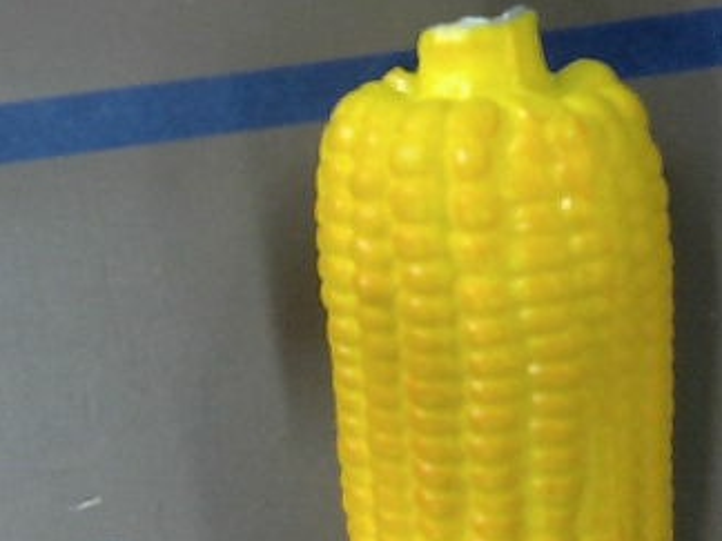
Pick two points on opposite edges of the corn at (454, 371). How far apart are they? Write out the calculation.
Actual size ≈ 4.9 cm
Edges: (334, 376), (672, 364)
Size in the image = √((672 - 334)² + (376 - 364)²) = 338 px
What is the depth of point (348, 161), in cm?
14.3
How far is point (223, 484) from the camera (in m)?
0.186
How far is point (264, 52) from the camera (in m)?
0.170
